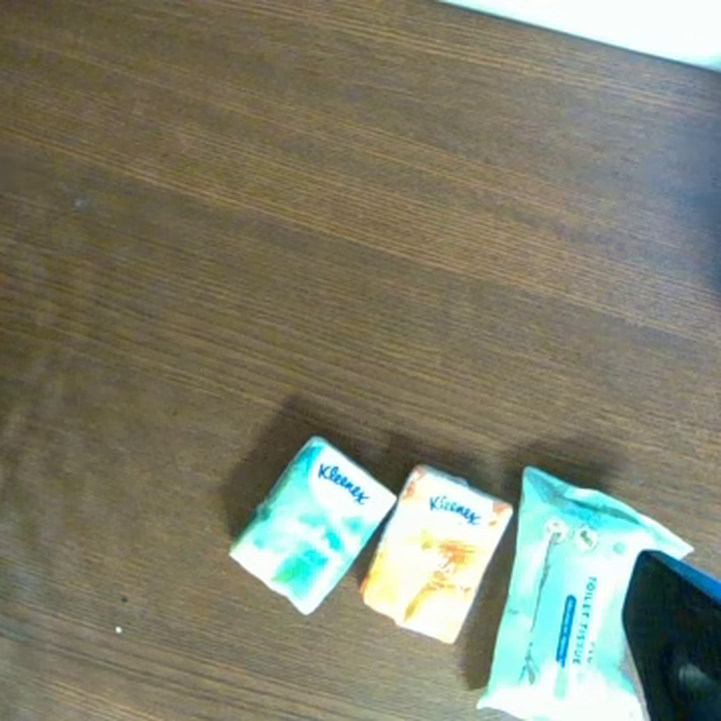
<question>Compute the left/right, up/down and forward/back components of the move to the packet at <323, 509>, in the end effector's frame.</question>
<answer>7 millimeters to the right, 139 millimeters down, 192 millimeters forward</answer>
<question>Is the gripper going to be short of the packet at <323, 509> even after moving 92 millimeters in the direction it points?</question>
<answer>Yep</answer>
